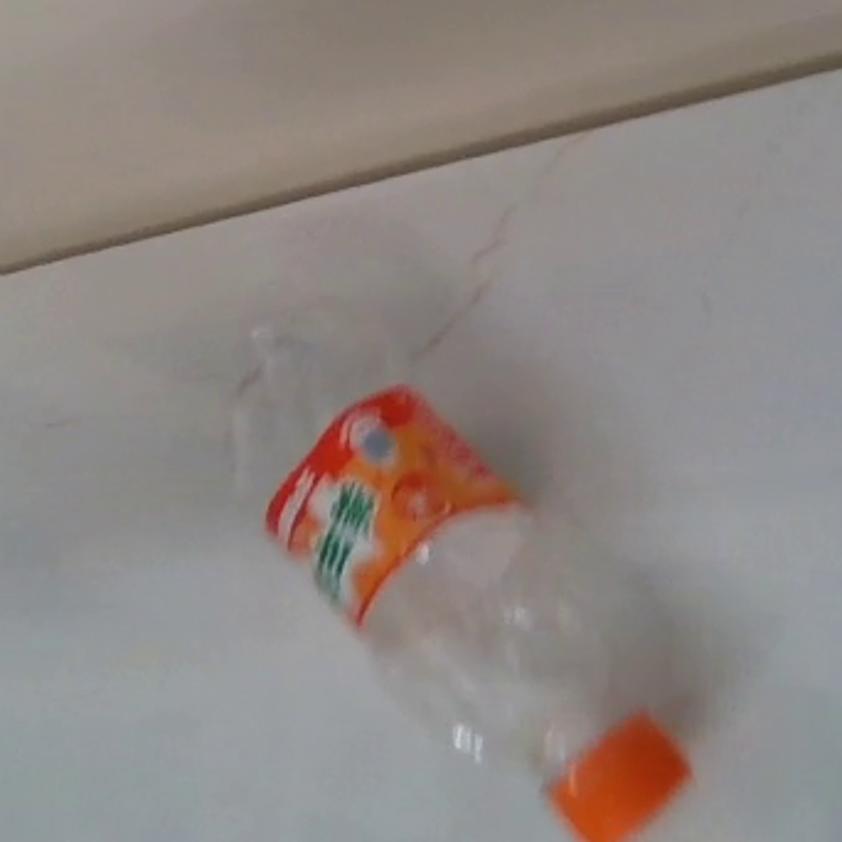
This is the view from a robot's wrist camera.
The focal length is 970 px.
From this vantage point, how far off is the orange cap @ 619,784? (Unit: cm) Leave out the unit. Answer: 20.4
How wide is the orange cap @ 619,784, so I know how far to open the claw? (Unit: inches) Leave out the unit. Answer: 0.7
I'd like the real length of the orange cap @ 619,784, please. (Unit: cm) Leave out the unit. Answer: 2.8
